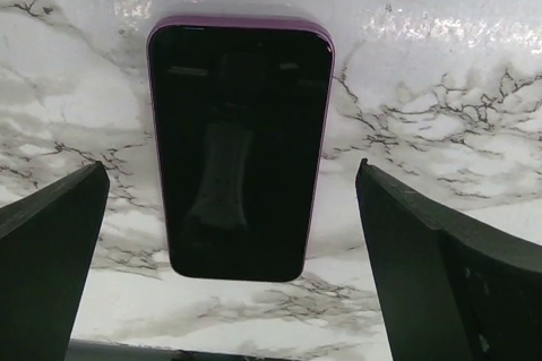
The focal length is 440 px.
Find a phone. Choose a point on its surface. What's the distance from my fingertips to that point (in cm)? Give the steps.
Where the fingertips would meet: pixel (230, 175), depth ≈ 14.9 cm
Phone: pixel (240, 85), depth ≈ 17.5 cm
Forward = object depth − fingertip depth = 17.5 − 14.9 = 2.6 cm
Right of the fingertips ≈ 0.3 cm
Down from the fingertips ≈ -3.2 cm
Total distance = √(forward² + right² + down²) = √(2.6² + 0.3² + (-3.2)²) = 4.1 cm
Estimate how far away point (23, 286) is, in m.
0.095
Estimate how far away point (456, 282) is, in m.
0.079
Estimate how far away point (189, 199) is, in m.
0.209
